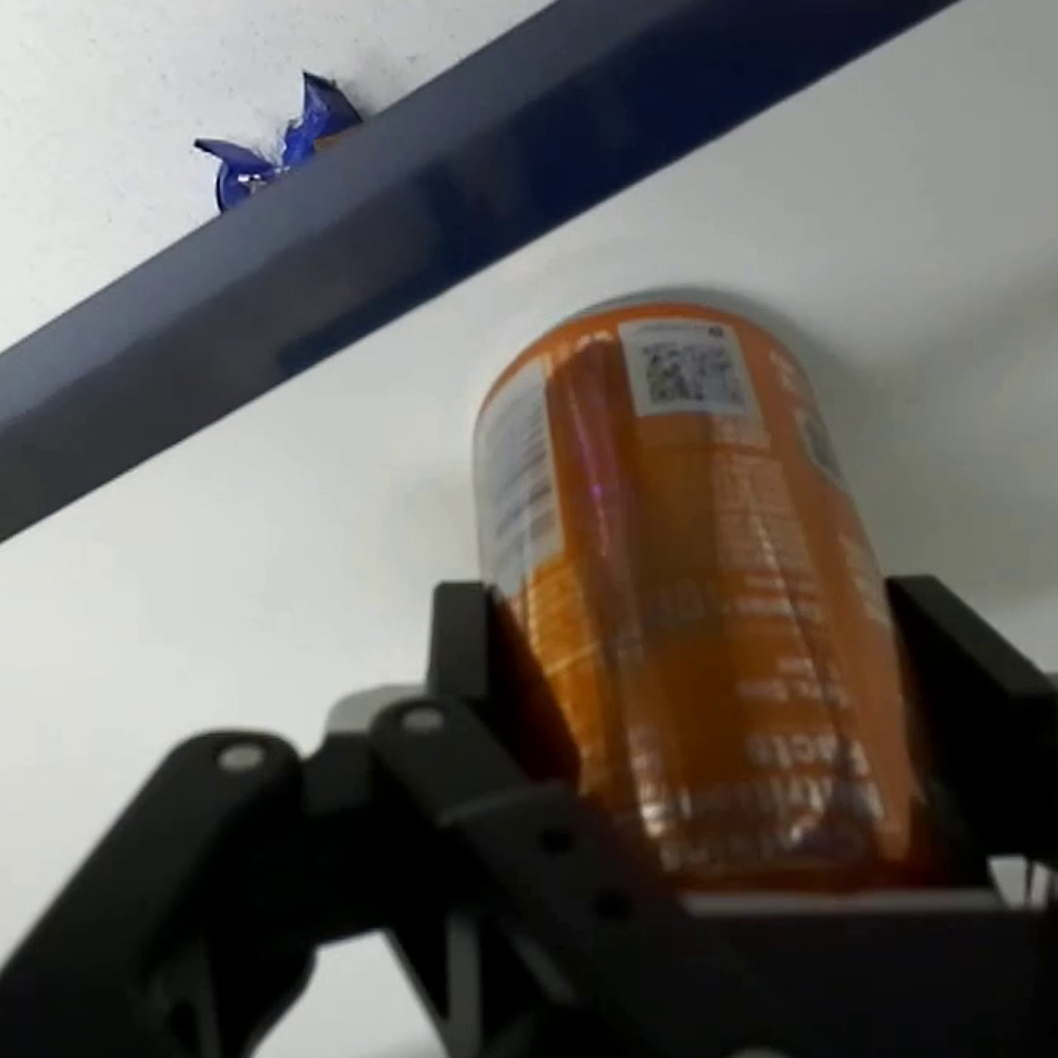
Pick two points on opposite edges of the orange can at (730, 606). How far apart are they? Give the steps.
Actual size ≈ 4.9 cm
Endpoints: (518, 670), (874, 564)
Size in pixels = √((874 − 518)² + (670 − 564)²) = 371 px
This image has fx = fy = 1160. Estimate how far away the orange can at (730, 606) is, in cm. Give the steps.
Depth = focal length × actual size ÷ size in pixels = 1160 × 4.9 ÷ 371 = 15.3 cm
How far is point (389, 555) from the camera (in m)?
0.205
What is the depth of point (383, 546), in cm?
20.4
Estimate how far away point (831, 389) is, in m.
0.194
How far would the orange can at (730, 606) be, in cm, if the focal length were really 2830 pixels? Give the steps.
Depth = focal length × actual size ÷ size in pixels = 2830 × 4.9 ÷ 371 = 37.4 cm
